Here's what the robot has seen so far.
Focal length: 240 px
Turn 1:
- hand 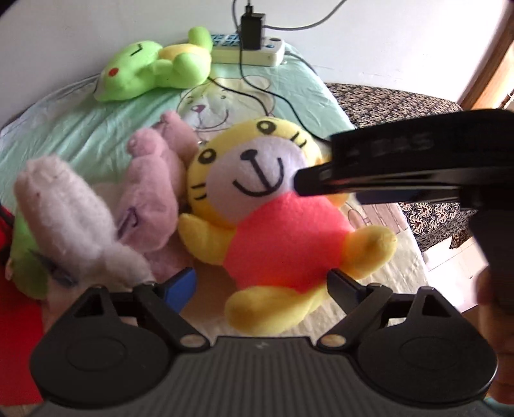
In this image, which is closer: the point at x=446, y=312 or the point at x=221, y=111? The point at x=446, y=312
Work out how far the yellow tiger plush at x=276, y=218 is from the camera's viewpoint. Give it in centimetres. 14.3 centimeters
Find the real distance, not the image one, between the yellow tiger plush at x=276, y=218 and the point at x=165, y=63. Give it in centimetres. 28.7 centimeters
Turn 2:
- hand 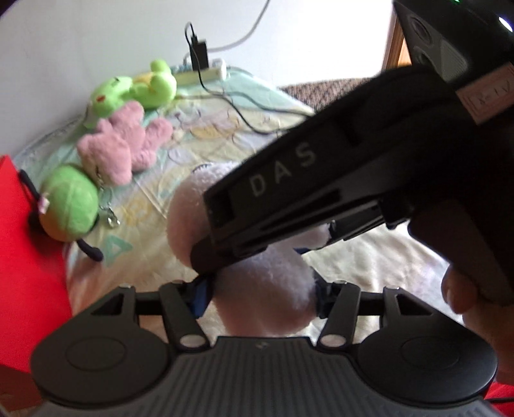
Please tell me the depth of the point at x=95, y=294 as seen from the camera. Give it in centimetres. 16.9 centimeters
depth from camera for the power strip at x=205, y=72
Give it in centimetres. 43.5 centimeters
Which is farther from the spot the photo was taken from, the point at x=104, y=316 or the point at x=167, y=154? The point at x=167, y=154
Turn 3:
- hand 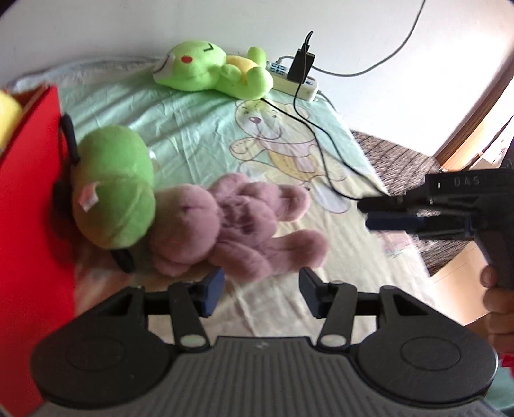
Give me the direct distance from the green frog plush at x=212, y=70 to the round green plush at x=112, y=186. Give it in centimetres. 26.7 centimeters
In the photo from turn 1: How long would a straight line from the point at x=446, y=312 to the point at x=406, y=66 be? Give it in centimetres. 66.2 centimeters
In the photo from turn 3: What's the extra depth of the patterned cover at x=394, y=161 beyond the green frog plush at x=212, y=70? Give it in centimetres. 43.2 centimeters
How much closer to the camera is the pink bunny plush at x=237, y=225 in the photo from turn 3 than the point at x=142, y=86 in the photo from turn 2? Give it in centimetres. 15.7 centimeters
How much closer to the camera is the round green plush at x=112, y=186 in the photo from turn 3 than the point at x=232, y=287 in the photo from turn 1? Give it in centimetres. 8.4 centimeters
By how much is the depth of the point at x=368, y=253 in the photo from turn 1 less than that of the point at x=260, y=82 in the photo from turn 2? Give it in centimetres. 32.1 centimeters
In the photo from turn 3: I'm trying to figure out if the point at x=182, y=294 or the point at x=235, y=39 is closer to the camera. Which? The point at x=182, y=294
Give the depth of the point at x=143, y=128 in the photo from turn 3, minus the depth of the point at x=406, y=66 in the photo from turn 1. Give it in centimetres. -20.3 centimeters
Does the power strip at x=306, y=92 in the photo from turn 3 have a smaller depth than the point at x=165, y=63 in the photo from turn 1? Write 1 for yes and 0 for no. 0
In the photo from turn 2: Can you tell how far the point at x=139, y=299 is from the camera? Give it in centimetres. 8.5 centimeters
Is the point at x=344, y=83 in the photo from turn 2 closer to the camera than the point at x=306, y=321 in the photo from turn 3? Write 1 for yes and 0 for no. 0
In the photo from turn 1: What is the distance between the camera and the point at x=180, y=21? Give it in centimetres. 33.8 centimeters
